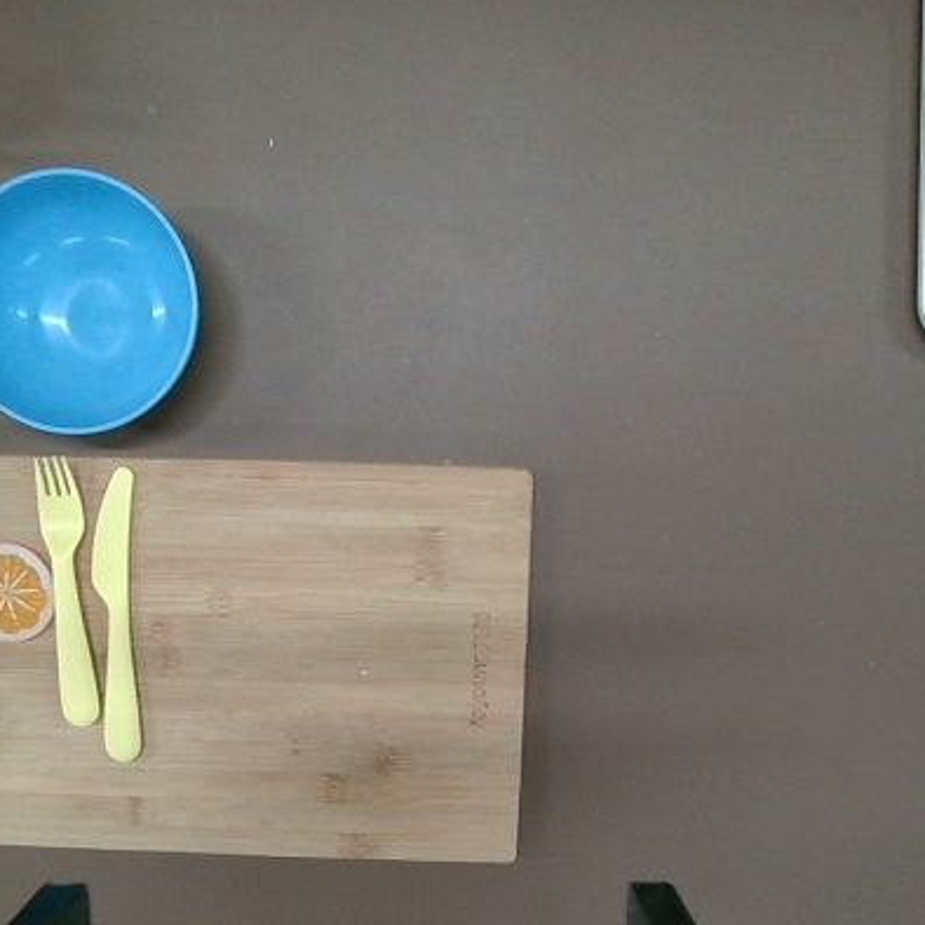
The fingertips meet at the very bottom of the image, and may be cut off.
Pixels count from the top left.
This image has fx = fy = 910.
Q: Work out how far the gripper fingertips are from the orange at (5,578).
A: 43.2 centimeters
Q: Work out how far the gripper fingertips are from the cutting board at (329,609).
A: 36.8 centimeters
